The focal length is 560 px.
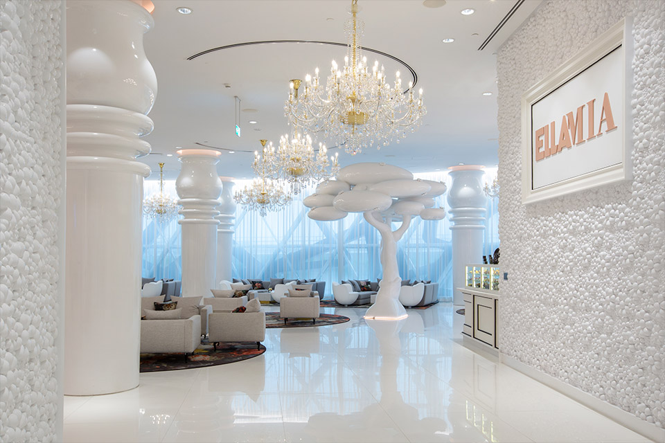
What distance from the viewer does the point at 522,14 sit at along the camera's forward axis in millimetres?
6328

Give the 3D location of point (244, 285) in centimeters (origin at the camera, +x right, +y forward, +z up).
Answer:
(-241, 1551, -177)

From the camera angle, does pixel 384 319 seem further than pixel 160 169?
No

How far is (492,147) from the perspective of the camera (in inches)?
550

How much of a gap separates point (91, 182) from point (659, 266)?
202 inches

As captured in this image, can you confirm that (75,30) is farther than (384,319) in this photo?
No

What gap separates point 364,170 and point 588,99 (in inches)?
248

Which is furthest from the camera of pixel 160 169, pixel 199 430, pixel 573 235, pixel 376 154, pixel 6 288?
pixel 160 169

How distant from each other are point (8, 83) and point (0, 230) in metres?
0.69

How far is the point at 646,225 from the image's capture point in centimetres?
427

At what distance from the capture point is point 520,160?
22.2 feet

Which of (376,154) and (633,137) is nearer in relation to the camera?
(633,137)

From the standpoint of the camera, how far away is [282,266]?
1950cm

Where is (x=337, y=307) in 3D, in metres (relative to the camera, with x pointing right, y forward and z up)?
(0.12, 15.18, -2.33)

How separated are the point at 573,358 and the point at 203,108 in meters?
7.53

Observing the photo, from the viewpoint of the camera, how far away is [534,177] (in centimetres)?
624

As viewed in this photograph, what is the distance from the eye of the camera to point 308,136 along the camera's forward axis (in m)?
9.15

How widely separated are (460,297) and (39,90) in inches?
564

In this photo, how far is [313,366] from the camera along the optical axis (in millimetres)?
7035

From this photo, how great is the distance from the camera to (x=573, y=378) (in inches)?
212

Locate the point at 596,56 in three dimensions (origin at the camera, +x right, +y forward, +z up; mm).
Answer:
(2317, 4949, 1452)

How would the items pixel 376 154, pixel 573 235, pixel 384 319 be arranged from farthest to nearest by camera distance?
pixel 376 154 > pixel 384 319 > pixel 573 235

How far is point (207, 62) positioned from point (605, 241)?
18.4 feet
